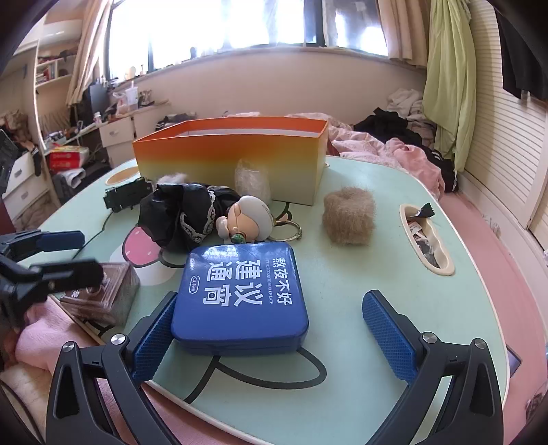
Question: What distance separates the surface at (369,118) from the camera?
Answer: 965 mm

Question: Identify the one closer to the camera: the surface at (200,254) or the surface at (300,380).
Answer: the surface at (300,380)

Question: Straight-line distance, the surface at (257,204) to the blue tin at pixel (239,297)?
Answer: 71 mm

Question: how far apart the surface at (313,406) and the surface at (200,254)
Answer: 100 mm

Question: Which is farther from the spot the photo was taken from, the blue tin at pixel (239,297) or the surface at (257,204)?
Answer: the surface at (257,204)

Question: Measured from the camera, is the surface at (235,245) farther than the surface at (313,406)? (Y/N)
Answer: Y

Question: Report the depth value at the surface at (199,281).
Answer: 101 mm

